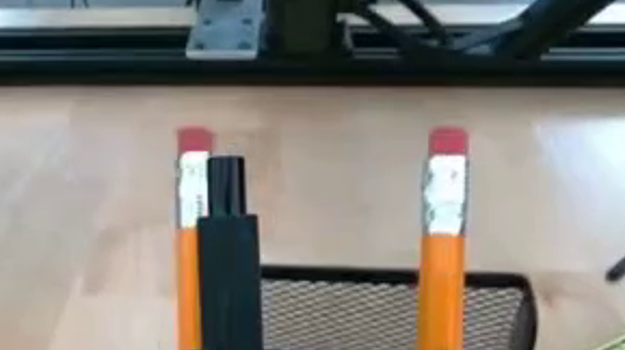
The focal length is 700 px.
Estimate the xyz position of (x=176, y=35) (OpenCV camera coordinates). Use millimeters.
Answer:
(-104, -105, 535)

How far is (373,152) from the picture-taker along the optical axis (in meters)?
0.426

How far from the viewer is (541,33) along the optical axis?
0.498 meters

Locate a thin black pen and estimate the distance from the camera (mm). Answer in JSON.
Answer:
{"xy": [228, 234], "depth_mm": 105}

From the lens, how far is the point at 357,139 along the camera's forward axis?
1.440ft

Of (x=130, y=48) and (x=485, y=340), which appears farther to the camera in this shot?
(x=130, y=48)

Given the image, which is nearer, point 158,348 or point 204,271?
point 204,271

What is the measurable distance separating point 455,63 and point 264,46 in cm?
12.8

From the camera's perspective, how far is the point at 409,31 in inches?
21.33

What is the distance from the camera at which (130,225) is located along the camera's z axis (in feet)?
1.143

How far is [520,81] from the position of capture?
1.663 feet

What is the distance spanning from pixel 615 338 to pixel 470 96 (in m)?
0.227

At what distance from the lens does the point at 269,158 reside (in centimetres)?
41.4

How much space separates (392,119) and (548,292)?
17.3cm

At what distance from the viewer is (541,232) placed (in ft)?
1.187

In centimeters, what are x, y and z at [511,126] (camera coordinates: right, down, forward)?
(11.6, -2.7, 45.8)

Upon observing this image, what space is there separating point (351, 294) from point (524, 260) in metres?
0.125

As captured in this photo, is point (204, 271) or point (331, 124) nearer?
point (204, 271)
